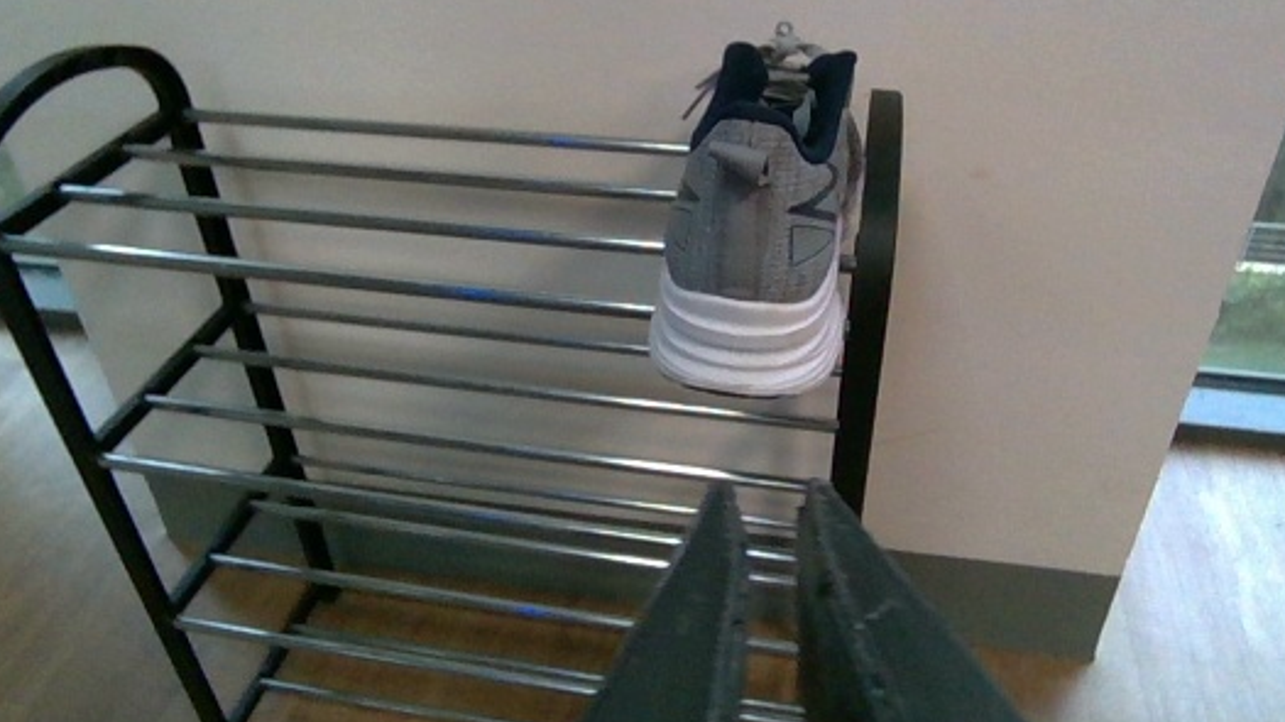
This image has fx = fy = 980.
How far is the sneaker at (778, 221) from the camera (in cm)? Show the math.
Physical span ≈ 7.0 cm
Edge pixels: (672, 210), (842, 228)
Apparent span = √((842 − 672)² + (228 − 210)²) = 171 px
Depth = focal length × physical span / apparent span = 980 × 7.0 / 171 = 40.1 cm
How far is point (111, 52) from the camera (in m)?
0.587
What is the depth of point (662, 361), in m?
0.400
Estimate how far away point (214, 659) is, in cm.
89.0
